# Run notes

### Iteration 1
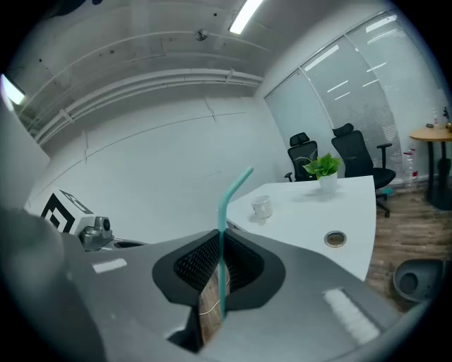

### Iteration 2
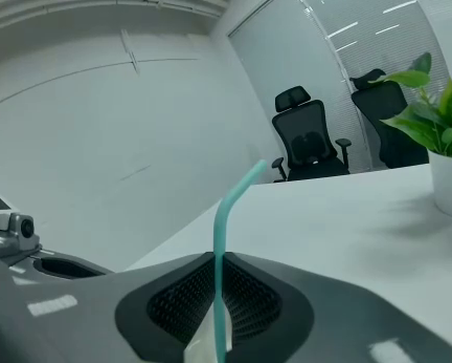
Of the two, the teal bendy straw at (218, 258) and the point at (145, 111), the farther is the point at (145, 111).
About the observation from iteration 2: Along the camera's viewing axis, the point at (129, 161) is four feet out.
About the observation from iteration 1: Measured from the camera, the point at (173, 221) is five feet away.
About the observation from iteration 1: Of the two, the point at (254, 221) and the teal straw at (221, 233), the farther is the point at (254, 221).
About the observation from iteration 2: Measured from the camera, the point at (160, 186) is five feet away.
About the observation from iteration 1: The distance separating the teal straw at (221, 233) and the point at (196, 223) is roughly six feet.
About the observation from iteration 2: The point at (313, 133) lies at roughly four feet from the camera.
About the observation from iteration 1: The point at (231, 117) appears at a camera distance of seven feet.
